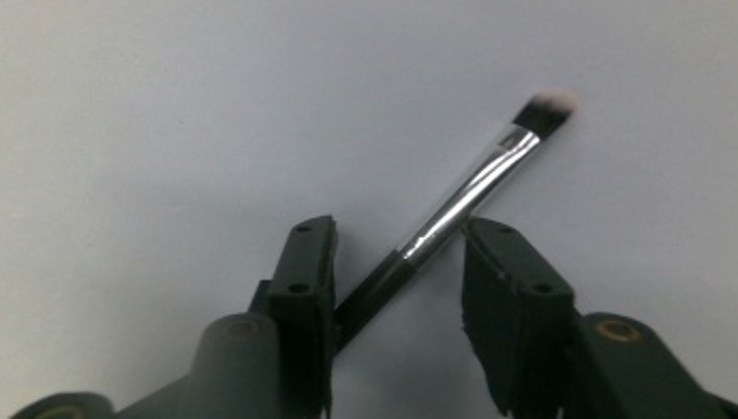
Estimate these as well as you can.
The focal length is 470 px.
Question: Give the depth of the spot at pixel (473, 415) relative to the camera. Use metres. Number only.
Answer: 0.109

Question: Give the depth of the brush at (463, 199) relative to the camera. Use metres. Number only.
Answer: 0.110

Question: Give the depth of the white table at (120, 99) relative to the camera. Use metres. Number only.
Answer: 0.109

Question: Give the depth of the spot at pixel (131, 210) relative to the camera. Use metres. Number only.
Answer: 0.109

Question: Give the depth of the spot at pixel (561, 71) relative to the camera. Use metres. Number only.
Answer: 0.112

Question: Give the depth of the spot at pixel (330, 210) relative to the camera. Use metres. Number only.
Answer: 0.110

